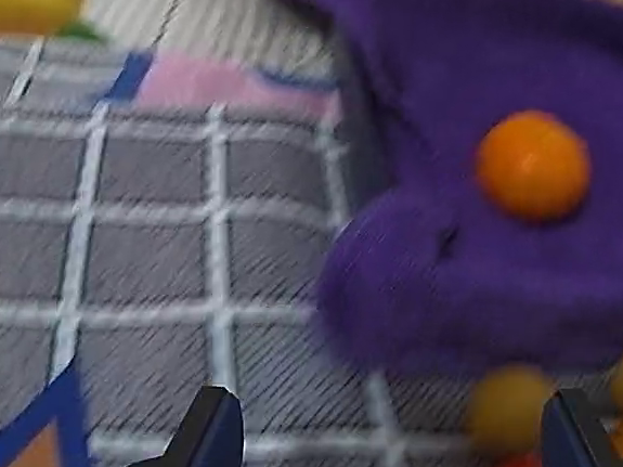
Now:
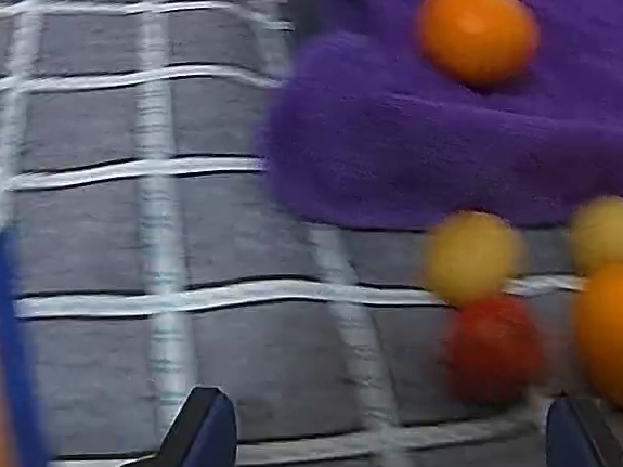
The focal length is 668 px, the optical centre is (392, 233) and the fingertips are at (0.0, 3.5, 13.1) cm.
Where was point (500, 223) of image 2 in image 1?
[543, 374]
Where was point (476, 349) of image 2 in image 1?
out of view
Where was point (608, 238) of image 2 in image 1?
out of view
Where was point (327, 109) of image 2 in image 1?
[384, 273]
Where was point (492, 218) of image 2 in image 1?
[536, 368]
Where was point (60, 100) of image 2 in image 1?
[127, 233]
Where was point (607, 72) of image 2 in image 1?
out of view
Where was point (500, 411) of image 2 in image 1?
out of view
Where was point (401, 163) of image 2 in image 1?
[451, 318]
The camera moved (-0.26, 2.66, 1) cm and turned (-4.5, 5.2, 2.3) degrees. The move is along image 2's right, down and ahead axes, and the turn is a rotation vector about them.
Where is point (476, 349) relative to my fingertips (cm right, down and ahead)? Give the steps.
Same point in image 1: out of view, so can't triangulate
Estimated depth ≈ 14.4 cm
Right of the camera = (x - centre x) · depth / focal length = (476 - 392) · 14.4 / 668 = 1.8 cm
Down from the camera = (y - centre y) · depth / focal length = (349 - 233) · 14.4 / 668 = 2.5 cm
Offset = (right, down, depth) - fingertips = (1.8, 2.5, 14.4) - (0.0, 3.5, 13.1) = (1.8, -1.0, 1.3) cm
Between the fingers? no
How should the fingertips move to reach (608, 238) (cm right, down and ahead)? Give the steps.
Same point in image 1: out of view, so can't triangulate
Estimated depth ≈ 18.4 cm
Right of the camera ≈ 6.2 cm
Down from the camera ≈ 0.2 cm
Offset = (right, down, depth) - fingertips = (6.2, 0.2, 18.4) - (0.0, 3.5, 13.1) = (6.2, -3.3, 5.3) cm
Between the fingers? no
